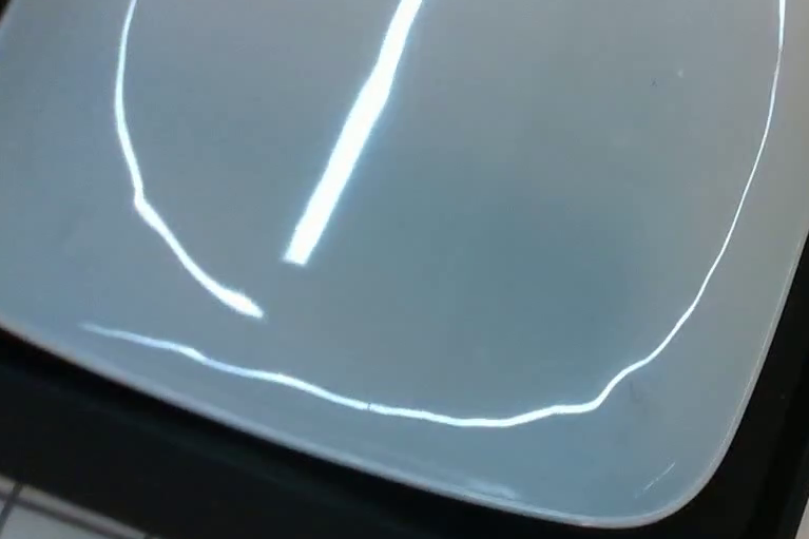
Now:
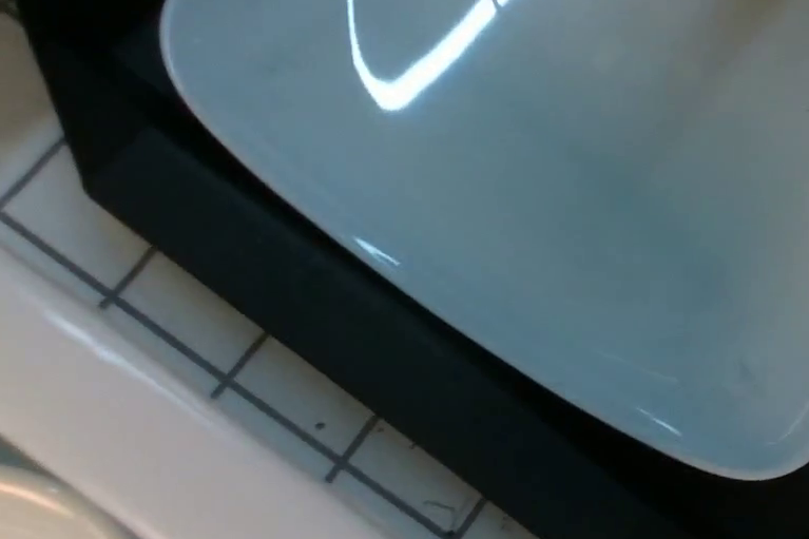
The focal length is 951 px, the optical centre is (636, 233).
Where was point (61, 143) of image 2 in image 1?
out of view
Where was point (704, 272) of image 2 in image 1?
[584, 293]
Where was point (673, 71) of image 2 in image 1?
[491, 85]
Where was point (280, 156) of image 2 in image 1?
[98, 326]
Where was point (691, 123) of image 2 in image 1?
[527, 136]
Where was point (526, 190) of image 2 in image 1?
[370, 270]
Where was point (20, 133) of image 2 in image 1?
out of view
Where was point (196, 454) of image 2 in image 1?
out of view
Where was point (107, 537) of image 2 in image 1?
out of view
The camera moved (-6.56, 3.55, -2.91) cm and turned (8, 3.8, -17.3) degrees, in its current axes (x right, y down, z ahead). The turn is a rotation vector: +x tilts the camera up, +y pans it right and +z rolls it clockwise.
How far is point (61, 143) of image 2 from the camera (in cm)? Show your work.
Match in image 1: out of view, so can't triangulate
Estimated depth ~ 26.9 cm
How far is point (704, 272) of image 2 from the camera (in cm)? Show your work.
Match in image 1: (584, 293)
Lens distortion: small
With the camera's turn undone = (584, 293) rotated by (-8, -3.8, 17.3) degrees = (484, 399)
Shift in x = 484 - 704 = -220 px
Pixels from centre = 484 - 636 = -152 px
Depth = (focal length * move right - pixels from centre * move ahead) / shift = (951 * (-6.56) - (-152) * (-2.91)) / (-220) = (-6238.56 - 442.32) / (-220) = -6680.88 / (-220) = 30.4 cm
